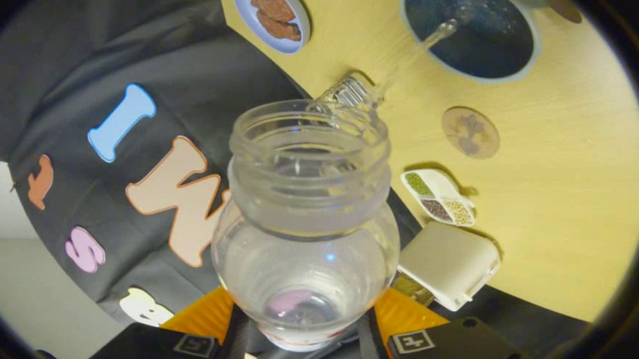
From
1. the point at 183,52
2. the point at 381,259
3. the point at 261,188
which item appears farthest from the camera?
the point at 183,52

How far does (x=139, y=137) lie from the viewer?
60.6 centimetres

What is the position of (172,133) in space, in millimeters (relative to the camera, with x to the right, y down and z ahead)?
(-450, -165, 629)

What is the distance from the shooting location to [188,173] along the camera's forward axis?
2.113ft

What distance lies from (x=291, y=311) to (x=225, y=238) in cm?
4.1

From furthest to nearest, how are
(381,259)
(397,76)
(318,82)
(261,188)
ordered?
(318,82) > (397,76) > (381,259) > (261,188)

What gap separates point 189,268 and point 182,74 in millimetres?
730

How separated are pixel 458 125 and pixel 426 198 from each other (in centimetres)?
22.2

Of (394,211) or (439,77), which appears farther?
(394,211)

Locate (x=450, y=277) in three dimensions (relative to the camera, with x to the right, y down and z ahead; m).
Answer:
(0.233, 0.195, 0.344)

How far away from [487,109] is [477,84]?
34 millimetres

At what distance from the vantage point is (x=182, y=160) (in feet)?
2.096

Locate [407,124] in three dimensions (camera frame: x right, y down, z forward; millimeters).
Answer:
(141, -101, 355)

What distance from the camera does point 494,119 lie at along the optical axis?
8.09 inches

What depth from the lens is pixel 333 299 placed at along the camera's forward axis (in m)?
0.079

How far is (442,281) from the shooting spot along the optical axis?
348mm

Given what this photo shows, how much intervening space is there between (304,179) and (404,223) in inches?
31.24

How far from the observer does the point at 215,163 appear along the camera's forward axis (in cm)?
66.0

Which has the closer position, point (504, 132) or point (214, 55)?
point (504, 132)

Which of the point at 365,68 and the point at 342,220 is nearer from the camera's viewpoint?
the point at 342,220

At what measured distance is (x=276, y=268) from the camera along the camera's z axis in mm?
78

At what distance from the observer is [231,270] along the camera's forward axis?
82mm

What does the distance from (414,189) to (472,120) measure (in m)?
0.254
